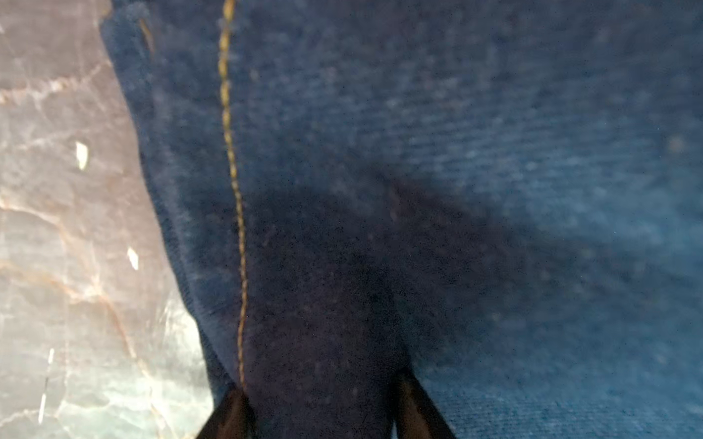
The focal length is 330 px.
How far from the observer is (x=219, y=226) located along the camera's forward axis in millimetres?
85

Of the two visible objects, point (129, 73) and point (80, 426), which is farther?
point (80, 426)

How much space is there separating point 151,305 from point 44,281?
32mm

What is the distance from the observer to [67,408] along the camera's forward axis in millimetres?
100

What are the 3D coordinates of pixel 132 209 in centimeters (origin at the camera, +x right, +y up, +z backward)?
(-6.1, 0.3, -8.8)

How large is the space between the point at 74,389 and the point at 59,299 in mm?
28

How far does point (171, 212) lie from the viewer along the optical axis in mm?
84

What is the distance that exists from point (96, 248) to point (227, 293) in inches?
1.60

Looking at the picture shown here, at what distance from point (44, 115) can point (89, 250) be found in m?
0.036

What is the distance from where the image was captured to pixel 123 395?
3.95 inches

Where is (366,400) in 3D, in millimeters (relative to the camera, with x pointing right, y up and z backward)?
(3, -44, -91)

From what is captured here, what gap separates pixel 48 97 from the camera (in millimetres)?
80

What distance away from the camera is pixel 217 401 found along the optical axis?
0.330 feet

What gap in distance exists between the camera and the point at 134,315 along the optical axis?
0.310 feet

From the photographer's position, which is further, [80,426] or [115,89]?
[80,426]

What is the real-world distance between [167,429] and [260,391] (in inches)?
1.74

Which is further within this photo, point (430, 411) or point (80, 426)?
point (80, 426)

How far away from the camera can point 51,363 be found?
97 millimetres

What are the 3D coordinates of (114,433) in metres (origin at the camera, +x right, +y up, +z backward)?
(-0.076, -0.063, -0.103)

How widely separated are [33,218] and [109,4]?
5.9 cm

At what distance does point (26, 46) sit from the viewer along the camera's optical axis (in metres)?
0.076
